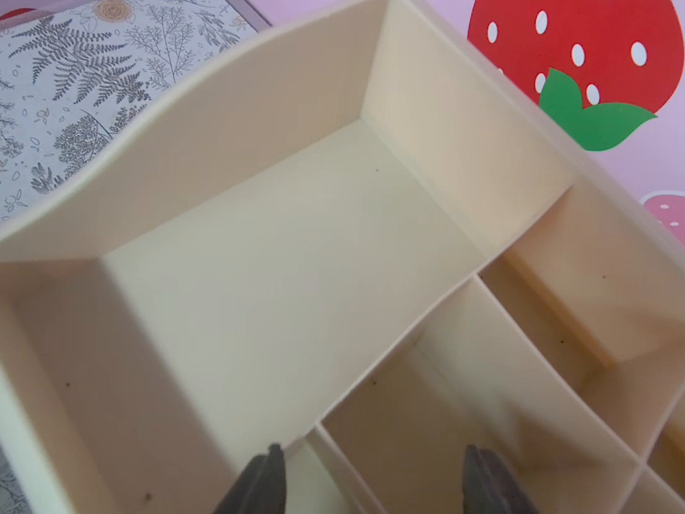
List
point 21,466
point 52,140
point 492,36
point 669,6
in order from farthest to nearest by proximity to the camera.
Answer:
point 52,140, point 492,36, point 669,6, point 21,466

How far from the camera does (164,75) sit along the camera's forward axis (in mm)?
478

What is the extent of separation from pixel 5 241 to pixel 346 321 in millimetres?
99

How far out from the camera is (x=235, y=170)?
154 millimetres

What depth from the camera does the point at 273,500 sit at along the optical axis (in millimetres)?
86

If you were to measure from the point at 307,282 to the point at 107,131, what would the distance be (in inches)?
14.96

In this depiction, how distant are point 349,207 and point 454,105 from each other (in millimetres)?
54

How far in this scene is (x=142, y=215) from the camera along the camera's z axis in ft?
0.463

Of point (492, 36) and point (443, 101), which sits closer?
point (443, 101)

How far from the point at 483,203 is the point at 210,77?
0.104 metres

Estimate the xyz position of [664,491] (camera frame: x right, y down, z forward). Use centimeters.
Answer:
(7.9, 5.3, 9.9)

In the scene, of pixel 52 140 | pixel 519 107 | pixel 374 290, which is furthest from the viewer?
pixel 52 140

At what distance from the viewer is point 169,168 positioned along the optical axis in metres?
0.134

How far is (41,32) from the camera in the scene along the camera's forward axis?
476mm

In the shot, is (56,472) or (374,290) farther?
(374,290)

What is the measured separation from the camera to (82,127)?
1.423ft

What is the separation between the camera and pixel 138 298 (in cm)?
14.0

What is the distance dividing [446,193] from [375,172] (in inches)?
1.21

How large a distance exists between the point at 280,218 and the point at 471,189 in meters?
0.074

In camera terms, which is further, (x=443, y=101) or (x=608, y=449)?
(x=443, y=101)

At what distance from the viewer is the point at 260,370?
140 millimetres

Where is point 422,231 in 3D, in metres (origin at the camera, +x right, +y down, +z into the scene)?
(0.033, -0.010, 0.169)

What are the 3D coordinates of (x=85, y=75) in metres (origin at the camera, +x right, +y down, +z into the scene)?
(-0.271, -0.181, 0.461)
